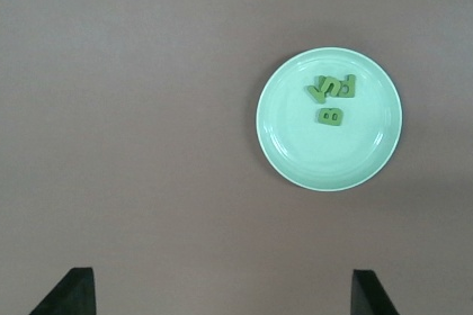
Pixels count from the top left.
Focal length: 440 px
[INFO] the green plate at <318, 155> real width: 0.199 m
